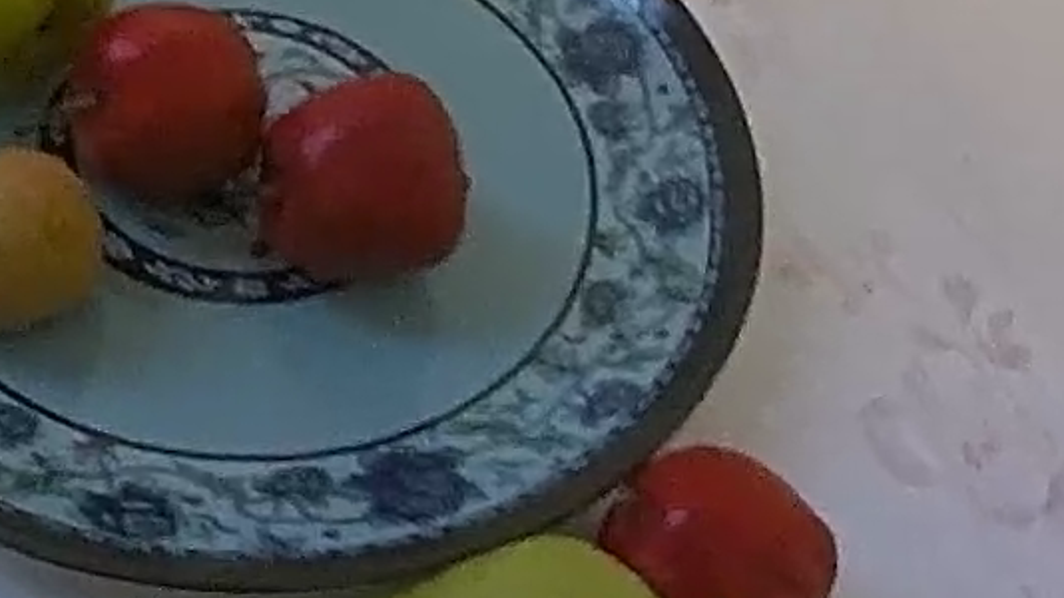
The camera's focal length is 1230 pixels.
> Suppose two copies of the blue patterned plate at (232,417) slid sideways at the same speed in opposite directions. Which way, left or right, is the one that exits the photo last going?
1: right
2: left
1: right
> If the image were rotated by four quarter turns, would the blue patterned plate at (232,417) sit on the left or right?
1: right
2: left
2: left
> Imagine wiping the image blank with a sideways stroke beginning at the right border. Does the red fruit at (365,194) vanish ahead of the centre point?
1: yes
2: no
2: no
